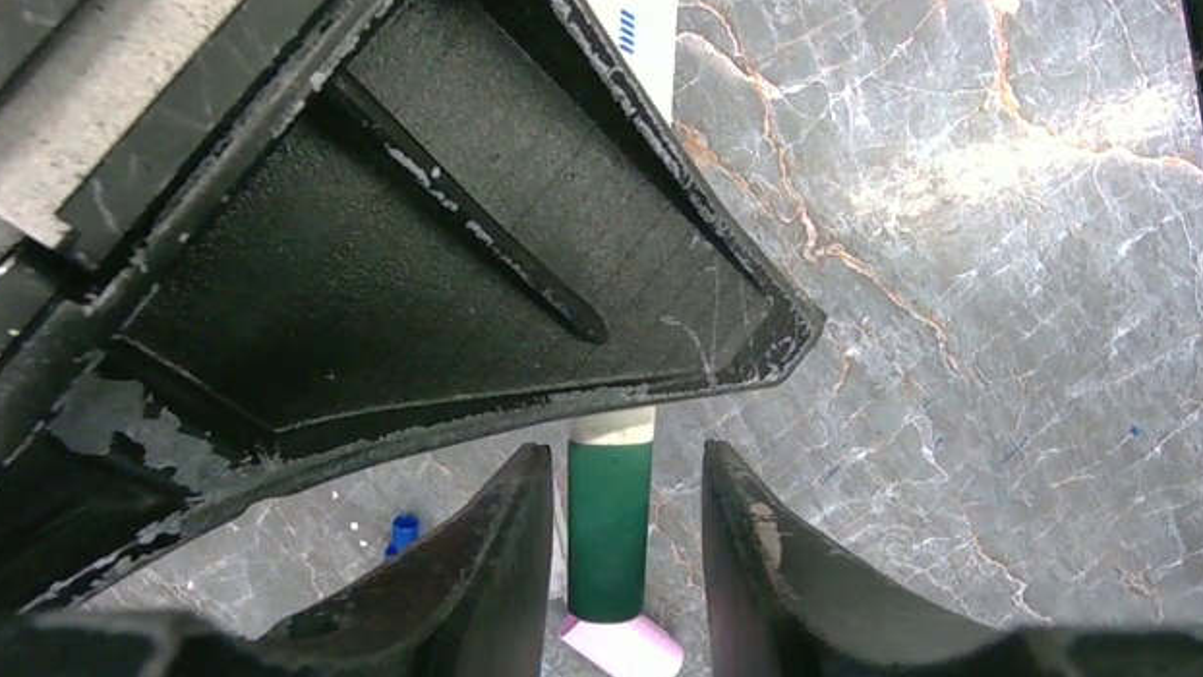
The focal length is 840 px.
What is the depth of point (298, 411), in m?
0.096
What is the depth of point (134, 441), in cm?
8.1
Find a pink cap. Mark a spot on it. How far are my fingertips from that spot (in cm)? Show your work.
Where the fingertips would meet: at (624, 459), depth ≈ 14.9 cm
Pink cap: at (637, 652), depth ≈ 28.3 cm
Forward = object depth − fingertip depth = 28.3 − 14.9 = 13.4 cm
Right of the fingertips ≈ 0.3 cm
Down from the fingertips ≈ 8.3 cm
Straight-line distance = √(forward² + right² + down²) = √(13.4² + 0.3² + 8.3²) = 15.8 cm
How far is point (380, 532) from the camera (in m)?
0.295
